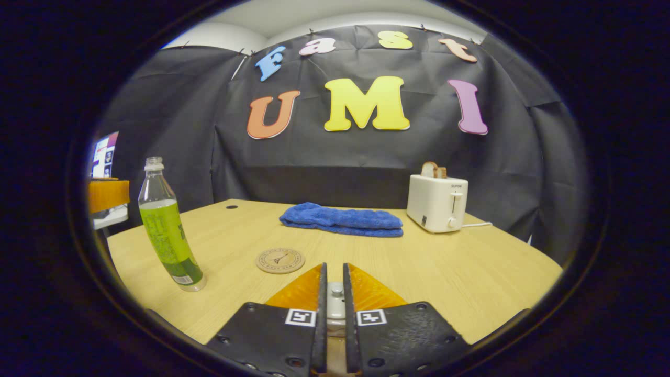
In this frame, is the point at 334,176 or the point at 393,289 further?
the point at 334,176

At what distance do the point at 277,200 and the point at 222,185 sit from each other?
40.5 centimetres

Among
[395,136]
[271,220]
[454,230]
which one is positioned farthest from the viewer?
[395,136]

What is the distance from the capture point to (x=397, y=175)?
61.2cm

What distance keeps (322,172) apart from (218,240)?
0.488 m

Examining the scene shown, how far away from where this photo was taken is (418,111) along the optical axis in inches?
21.47

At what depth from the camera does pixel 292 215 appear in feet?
1.572

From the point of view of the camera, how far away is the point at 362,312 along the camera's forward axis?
64 millimetres

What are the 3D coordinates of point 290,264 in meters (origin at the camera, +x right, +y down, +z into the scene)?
(-0.082, 0.145, 0.264)

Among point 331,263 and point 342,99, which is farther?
point 342,99

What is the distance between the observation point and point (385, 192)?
63.9 cm

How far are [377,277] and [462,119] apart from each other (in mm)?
699

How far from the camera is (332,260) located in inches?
11.53

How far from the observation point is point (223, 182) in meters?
0.816

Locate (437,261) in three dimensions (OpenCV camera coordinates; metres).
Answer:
(0.198, 0.154, 0.257)

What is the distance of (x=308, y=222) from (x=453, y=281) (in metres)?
0.399

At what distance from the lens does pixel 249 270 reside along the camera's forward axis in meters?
0.233

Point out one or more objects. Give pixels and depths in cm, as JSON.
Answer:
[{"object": "smooth white teapot lid", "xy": [336, 303], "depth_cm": 7.8}, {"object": "round coaster", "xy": [280, 260], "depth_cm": 27.4}]
